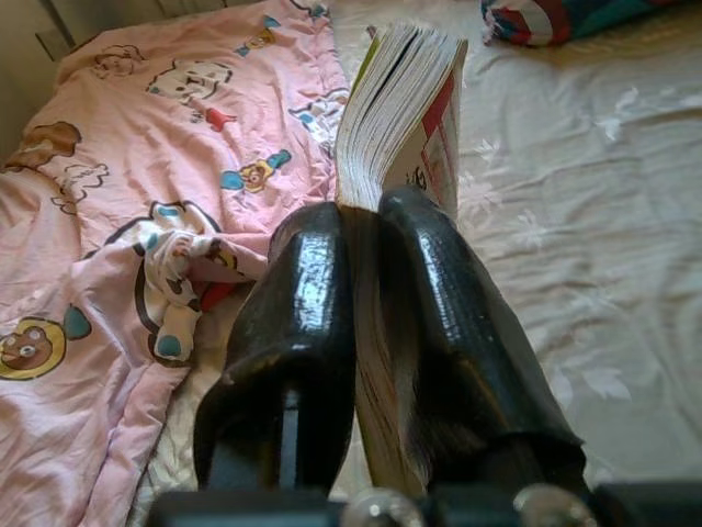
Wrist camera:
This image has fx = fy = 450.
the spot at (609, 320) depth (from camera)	44.3 centimeters
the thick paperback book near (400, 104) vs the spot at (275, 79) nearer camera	the thick paperback book near (400, 104)
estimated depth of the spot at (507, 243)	53.4 centimeters
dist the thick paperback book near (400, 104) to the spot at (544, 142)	62.4 centimeters
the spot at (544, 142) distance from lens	65.1 centimeters
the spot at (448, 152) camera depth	13.8 centimeters
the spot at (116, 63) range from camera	100.0 centimeters
